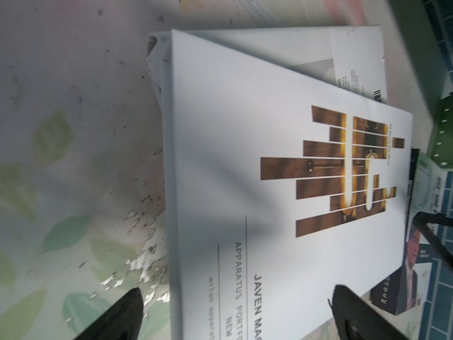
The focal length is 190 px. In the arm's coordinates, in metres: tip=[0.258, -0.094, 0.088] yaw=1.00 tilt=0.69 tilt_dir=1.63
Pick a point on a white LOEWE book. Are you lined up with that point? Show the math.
White LOEWE book: at (287, 155)
Where the gripper would land if lowered vertically: (225, 286)
Offset right in the picture: about 0.050 m
Offset up in the picture: about 0.064 m
Picture right, in the arm's axes = (cos(yaw), sin(yaw)) = (cos(1.00), sin(1.00)) = (0.540, 0.841)
Picture up, in the arm's axes = (-sin(yaw), cos(yaw)) = (-0.841, 0.540)
Move = offset right * picture right + offset up * picture up = 0.050 * (0.540, 0.841) + 0.064 * (-0.841, 0.540) = (-0.027, 0.077) m
New position = tip + move = (0.258, -0.094) + (-0.027, 0.077) = (0.231, -0.017) m
Distance to move = sqrt((-0.027)^2 + 0.077^2) = 0.082 m
Lined up (within 0.02 m)? 0.082 >= 0.02, so no
